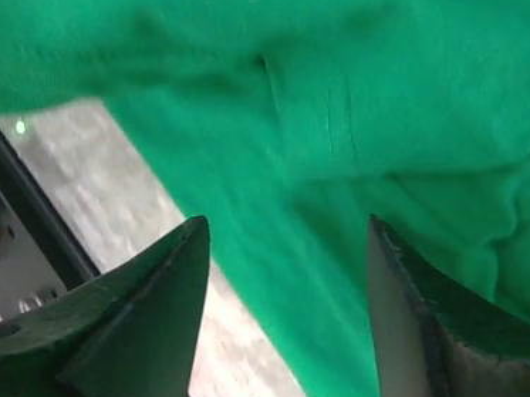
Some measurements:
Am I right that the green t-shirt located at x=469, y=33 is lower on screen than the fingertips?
no
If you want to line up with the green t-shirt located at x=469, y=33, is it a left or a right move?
right
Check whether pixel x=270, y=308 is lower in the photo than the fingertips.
yes
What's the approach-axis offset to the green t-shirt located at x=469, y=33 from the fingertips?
about 0.5 inches
